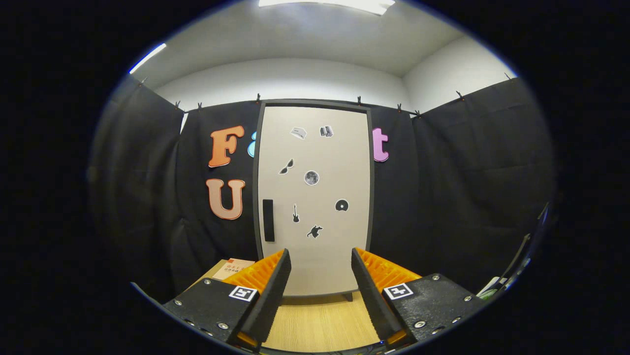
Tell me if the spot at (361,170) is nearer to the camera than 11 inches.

Nope

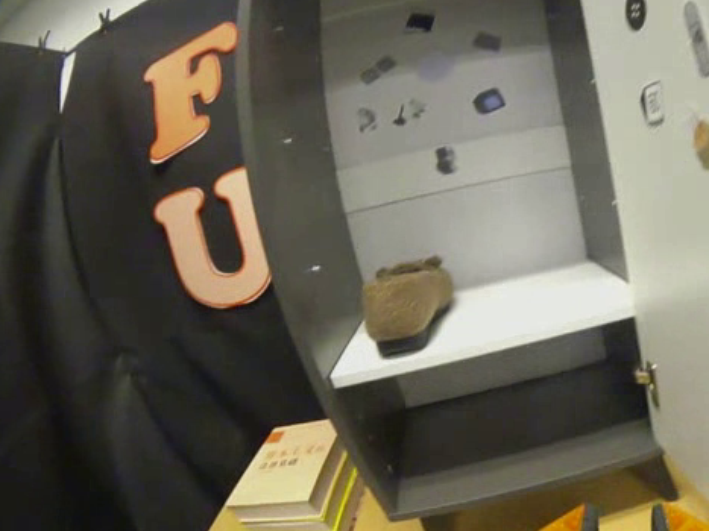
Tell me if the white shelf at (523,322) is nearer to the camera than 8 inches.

Nope

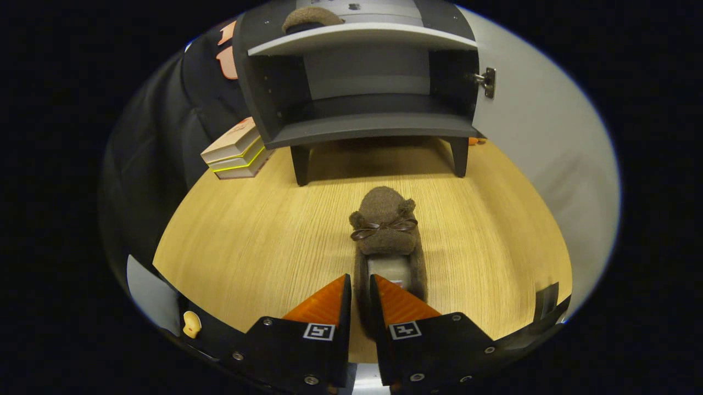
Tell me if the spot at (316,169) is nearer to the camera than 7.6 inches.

Nope

